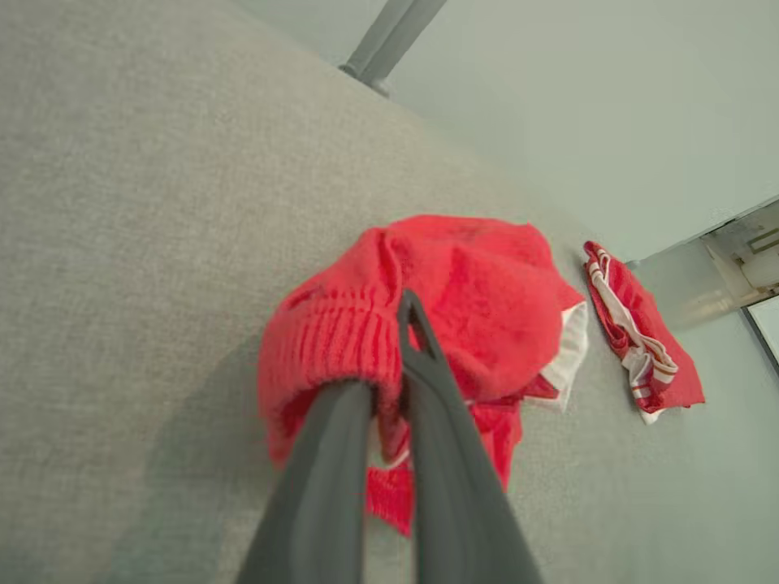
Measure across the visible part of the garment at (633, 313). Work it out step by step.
Physical span ~ 18.5 cm
Edges: (605, 250), (675, 406)
Span in the image = sqrt((675 - 605)**2 + (406 - 250)**2) = 171 px
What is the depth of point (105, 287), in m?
0.154
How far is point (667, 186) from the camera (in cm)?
92.4
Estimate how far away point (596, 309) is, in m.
0.433
